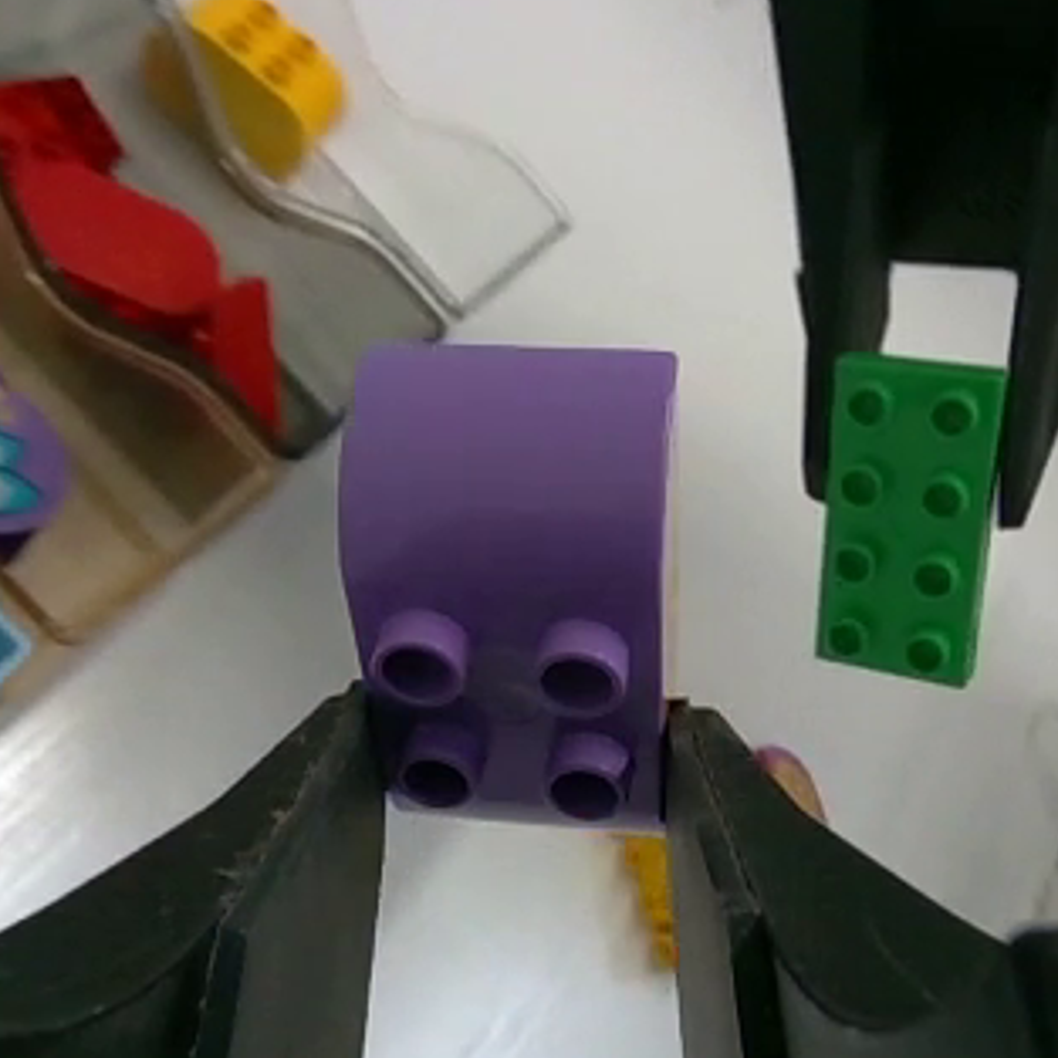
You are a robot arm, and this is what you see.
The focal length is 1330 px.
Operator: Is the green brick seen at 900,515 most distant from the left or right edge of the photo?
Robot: left
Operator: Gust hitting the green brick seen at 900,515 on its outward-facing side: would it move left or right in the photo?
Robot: left
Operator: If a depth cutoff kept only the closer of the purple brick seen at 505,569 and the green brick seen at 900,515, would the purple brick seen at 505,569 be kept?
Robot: yes
